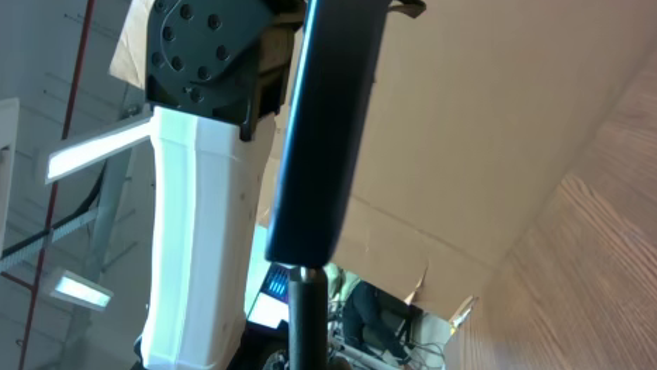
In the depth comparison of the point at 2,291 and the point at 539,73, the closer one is the point at 539,73.
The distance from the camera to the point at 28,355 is 3.90 metres.
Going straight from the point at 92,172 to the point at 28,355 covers 1.82 metres.
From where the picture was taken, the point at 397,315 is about 3.24 metres away.
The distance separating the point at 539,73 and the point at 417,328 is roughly 2.72 metres.
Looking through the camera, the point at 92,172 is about 3.58 metres away.
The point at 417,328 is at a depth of 3.18 metres.
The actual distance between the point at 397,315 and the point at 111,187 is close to 2.45 metres.
